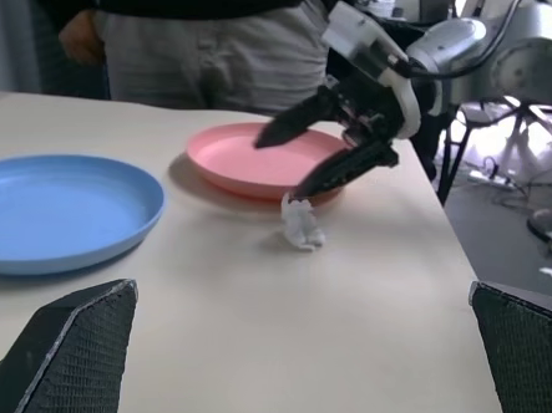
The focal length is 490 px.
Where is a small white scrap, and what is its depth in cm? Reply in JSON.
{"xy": [303, 233], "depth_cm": 41.7}
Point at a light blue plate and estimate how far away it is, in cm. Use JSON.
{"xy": [49, 214], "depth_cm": 41.9}
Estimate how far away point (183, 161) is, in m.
0.55
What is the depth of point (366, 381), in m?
0.29
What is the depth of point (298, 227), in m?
0.42
